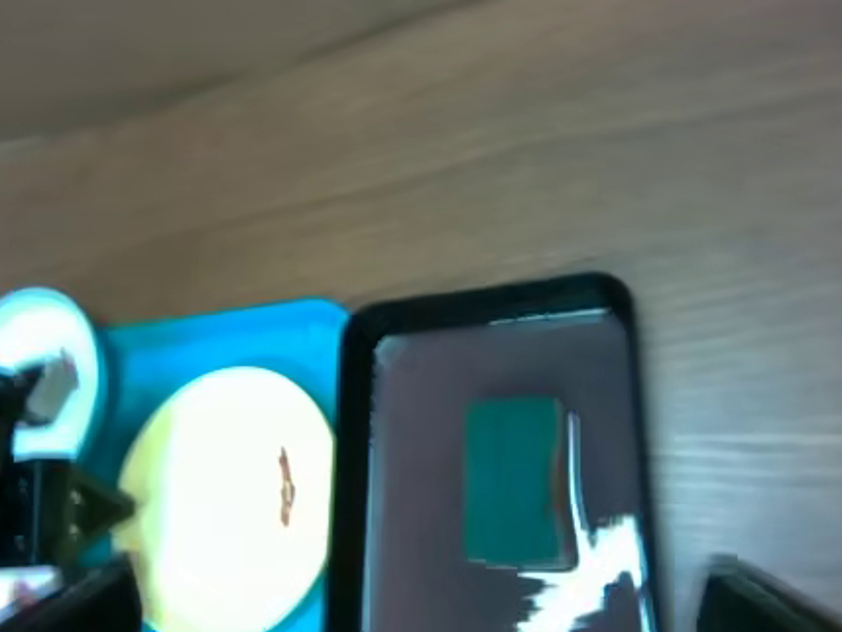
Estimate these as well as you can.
<question>how big is the green sponge near x=516, y=503 lengthwise</question>
<answer>93 mm</answer>
<question>What's the green sponge near x=516, y=503's width?</question>
<answer>57 mm</answer>
<question>Of the green sponge near x=516, y=503 and the large turquoise-blue rectangular plastic tray, which lies nearer to the camera?</question>
<answer>The green sponge</answer>
